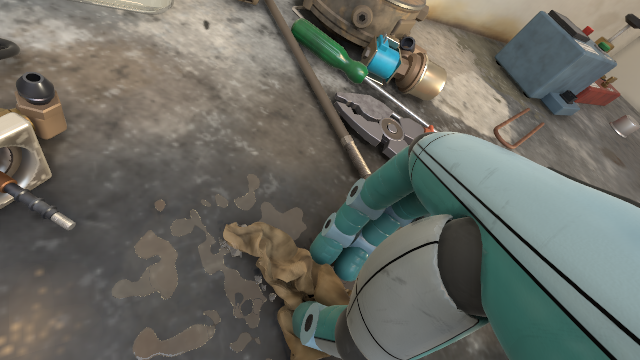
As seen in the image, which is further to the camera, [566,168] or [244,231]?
[566,168]

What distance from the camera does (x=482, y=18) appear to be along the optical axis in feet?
2.237

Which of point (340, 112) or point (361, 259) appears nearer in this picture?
point (361, 259)

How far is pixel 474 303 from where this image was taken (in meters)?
0.078

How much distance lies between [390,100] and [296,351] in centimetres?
28.2

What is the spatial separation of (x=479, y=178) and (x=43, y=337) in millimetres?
186

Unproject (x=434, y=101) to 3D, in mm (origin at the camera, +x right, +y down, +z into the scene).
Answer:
(158, -108, 432)

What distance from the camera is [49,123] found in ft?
0.522

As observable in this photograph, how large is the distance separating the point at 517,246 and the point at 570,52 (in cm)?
67.0

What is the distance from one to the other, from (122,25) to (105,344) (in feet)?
0.788

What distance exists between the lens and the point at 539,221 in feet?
0.220

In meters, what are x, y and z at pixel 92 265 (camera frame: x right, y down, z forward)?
(-0.115, 0.043, 0.159)

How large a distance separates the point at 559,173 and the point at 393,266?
0.056 m

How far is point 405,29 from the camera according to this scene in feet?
1.293

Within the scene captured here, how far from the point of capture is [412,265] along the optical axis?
0.086 metres

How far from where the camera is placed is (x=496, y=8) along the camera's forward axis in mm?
671

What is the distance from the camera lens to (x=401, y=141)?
0.312m

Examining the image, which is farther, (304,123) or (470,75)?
(470,75)

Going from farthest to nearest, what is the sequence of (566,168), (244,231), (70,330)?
1. (566,168)
2. (244,231)
3. (70,330)

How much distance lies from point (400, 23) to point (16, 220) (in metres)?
0.391

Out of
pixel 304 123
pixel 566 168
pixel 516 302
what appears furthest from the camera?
pixel 566 168

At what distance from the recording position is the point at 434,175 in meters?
0.108

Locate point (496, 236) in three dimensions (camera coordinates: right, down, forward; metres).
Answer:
(0.041, 0.013, 0.073)
